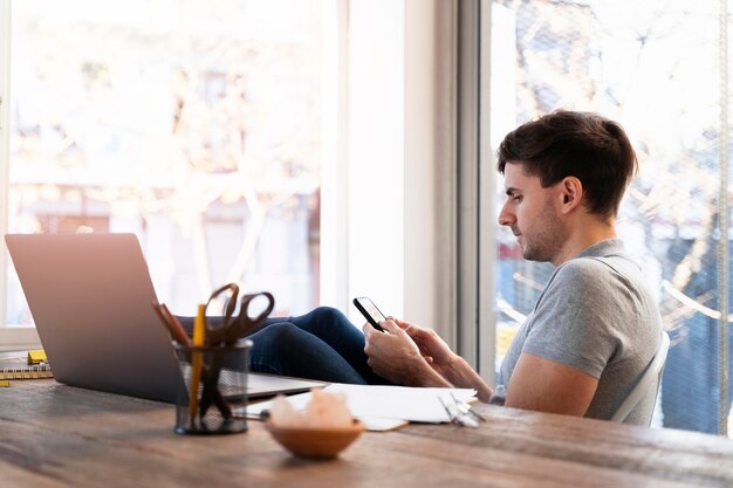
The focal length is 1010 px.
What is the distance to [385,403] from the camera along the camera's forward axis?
1.46 m

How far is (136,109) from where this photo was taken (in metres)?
3.79

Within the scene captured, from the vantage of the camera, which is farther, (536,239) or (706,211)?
(706,211)

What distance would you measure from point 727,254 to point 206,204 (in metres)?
1.95

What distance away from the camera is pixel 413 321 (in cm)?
388

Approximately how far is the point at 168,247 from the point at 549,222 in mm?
2080

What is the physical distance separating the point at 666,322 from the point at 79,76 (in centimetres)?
225

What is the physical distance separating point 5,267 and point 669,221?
87.5 inches

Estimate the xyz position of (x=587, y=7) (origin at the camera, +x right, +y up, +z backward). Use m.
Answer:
(0.80, 0.86, -3.65)

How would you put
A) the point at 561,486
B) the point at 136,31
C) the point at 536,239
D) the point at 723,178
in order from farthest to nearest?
the point at 136,31, the point at 723,178, the point at 536,239, the point at 561,486

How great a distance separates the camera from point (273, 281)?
414 cm

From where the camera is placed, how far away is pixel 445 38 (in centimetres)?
395

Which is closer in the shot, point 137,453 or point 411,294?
point 137,453

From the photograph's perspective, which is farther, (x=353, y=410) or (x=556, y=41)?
(x=556, y=41)

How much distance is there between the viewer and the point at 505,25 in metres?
3.90

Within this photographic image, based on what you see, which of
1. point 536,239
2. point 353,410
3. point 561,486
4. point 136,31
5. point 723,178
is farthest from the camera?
point 136,31

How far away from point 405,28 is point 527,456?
296 cm

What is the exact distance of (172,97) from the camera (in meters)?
3.89

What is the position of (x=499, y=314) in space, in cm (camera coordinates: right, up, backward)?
(51, -27, -391)

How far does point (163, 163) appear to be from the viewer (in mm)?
3854

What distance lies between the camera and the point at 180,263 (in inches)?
155

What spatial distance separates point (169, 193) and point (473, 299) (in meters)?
1.24

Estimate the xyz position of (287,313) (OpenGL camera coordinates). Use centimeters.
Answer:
(-33, -29, -418)
